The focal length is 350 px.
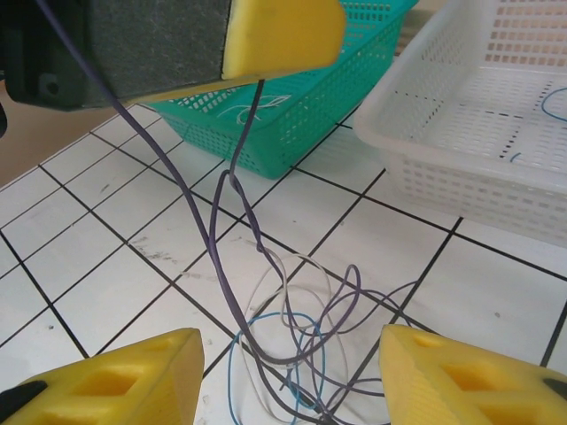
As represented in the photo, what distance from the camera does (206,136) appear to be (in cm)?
43.1

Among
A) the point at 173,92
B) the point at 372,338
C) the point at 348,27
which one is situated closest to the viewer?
the point at 173,92

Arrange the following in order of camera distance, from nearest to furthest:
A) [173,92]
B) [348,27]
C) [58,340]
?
1. [173,92]
2. [58,340]
3. [348,27]

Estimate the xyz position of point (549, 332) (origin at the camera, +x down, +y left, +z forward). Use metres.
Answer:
(0.086, -0.198, 0.257)

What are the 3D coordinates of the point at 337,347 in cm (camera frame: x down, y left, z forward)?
(10.7, -4.4, 28.3)

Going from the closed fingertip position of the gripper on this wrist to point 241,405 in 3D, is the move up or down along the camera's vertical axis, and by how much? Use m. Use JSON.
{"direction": "down", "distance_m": 0.112}

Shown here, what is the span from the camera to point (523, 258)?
0.30 metres

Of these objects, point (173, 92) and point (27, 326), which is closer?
point (173, 92)

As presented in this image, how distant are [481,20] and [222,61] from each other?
51.0cm

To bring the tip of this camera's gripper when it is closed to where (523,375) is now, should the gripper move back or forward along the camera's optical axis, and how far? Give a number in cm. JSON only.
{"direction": "back", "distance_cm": 2.9}

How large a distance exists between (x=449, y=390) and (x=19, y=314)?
0.45 m

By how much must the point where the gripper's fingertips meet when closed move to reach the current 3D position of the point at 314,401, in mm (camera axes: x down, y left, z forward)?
(104, -22, 167)

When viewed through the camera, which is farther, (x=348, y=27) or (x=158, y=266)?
(x=348, y=27)

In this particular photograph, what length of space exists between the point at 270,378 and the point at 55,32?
26.5 centimetres

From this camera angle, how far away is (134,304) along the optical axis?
1.161 feet

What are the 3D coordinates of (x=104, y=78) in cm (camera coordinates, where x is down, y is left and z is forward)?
(-3.2, 4.2, 8.1)

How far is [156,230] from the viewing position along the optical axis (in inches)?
16.47

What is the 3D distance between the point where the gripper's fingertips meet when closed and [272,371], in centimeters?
20.9

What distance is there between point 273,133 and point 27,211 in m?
0.40

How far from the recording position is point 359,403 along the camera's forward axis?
25.3 cm

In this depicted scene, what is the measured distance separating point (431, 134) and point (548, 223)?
0.584 ft

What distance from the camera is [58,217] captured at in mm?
478

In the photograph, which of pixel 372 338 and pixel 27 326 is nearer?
pixel 372 338

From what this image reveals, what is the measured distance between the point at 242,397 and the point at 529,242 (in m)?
0.28

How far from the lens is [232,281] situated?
1.141 feet

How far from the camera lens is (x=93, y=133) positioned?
620 mm

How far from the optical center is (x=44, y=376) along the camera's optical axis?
0.07m
